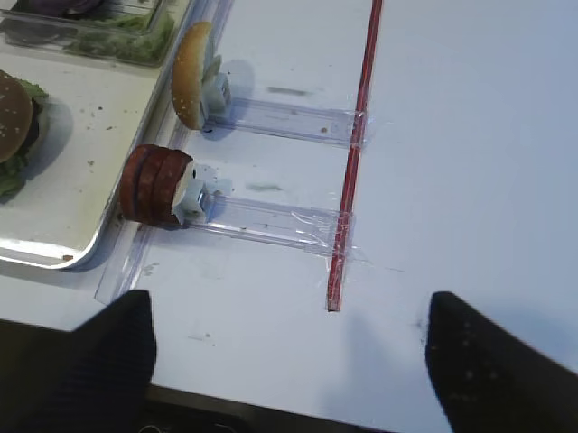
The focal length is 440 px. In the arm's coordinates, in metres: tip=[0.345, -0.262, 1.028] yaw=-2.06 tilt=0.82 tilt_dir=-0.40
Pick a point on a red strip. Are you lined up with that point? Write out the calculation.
Red strip: at (344, 225)
Spot straight below the gripper: (314, 379)
Offset right in the picture ≈ 0.028 m
Offset up in the picture ≈ 0.124 m
Picture right, in the arm's axes = (cos(yaw), sin(yaw)) = (cos(-2.06), sin(-2.06)) = (-0.470, -0.883)
Picture up, in the arm's axes = (-sin(yaw), cos(yaw)) = (0.883, -0.470)
Move = offset right · picture right + offset up · picture up = 0.028 · (-0.470, -0.883) + 0.124 · (0.883, -0.470) = (0.096, -0.083) m
New position = tip + move = (0.345, -0.262) + (0.096, -0.083) = (0.441, -0.345) m
Distance to move = √(0.096² + (-0.083)²) = 0.127 m
Lined up (within 0.02 m)? 0.127 ≥ 0.02, so no
